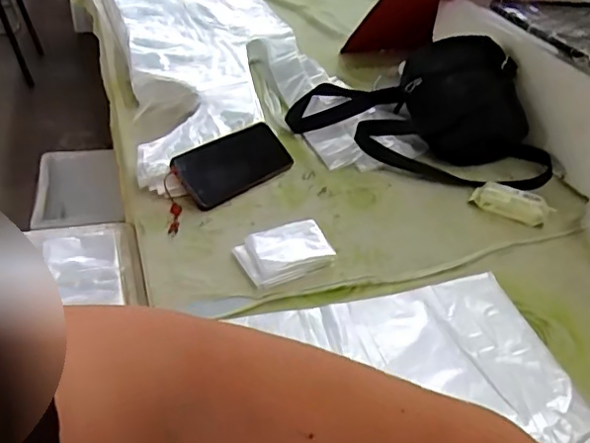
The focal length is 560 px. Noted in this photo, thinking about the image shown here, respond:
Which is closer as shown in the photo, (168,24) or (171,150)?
(171,150)

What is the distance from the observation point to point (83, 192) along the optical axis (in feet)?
4.972

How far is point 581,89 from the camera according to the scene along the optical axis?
2.396 ft

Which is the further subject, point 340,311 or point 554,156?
point 554,156

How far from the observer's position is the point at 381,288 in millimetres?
596

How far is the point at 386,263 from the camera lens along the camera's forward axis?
2.051 ft

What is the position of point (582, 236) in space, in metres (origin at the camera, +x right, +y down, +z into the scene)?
(0.352, 0.019, 0.683)

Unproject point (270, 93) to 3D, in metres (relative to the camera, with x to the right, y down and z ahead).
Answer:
(-0.042, -0.219, 0.950)

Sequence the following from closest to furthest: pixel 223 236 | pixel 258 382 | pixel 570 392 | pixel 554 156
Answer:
pixel 258 382 → pixel 570 392 → pixel 223 236 → pixel 554 156

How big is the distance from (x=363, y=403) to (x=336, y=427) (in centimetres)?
2.1

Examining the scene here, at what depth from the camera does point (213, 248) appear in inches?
25.34

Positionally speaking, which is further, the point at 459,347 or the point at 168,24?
the point at 168,24

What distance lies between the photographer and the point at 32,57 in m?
2.345

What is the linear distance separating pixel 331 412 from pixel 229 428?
0.175 feet

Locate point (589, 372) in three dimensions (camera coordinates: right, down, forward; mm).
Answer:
(283, 145, 538)

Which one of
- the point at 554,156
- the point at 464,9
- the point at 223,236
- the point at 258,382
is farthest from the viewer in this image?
the point at 464,9

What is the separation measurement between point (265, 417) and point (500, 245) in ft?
1.573

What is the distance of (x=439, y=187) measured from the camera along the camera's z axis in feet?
2.513

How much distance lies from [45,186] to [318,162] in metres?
0.971

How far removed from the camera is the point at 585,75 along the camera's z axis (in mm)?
721

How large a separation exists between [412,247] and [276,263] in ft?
0.545

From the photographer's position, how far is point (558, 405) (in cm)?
48.4

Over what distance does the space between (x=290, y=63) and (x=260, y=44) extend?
0.115m
